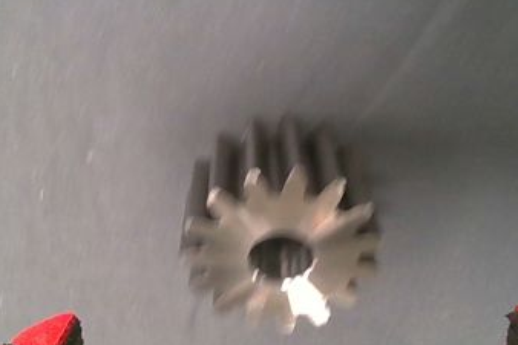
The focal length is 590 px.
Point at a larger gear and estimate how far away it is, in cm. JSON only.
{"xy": [281, 227], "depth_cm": 14.1}
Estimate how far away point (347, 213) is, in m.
0.140
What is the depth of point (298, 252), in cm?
15.0
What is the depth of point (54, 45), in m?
0.148
